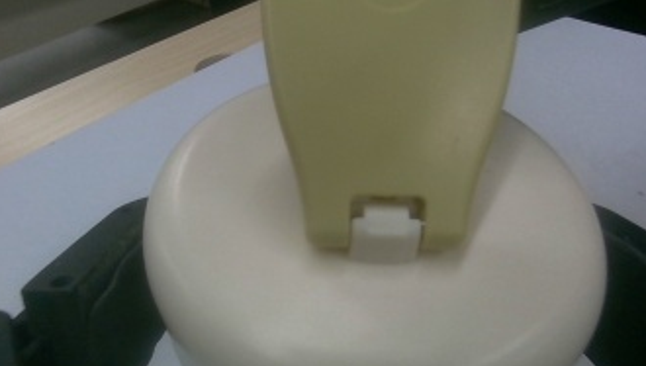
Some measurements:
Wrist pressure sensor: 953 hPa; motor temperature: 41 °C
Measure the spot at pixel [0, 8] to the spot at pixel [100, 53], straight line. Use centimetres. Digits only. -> 51.3
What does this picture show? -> A close view of a rounded off-white object with an upright yellow-green flap on top, with dark gripper parts on either side of it.
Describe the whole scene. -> A rounded, off-white object with a smooth top fills the middle of the view, and a yellow-green flap stands up from it by a small white hinge-like piece. Dark gripper parts appear on the left and right. Behind it are a pale surface and a strip of light wood.
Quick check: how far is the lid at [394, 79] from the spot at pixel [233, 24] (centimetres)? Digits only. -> 41.6
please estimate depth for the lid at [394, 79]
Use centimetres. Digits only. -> 5.2
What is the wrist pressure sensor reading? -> 953 hPa
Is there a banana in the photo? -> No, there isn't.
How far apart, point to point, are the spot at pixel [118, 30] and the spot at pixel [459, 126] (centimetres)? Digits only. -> 205.1
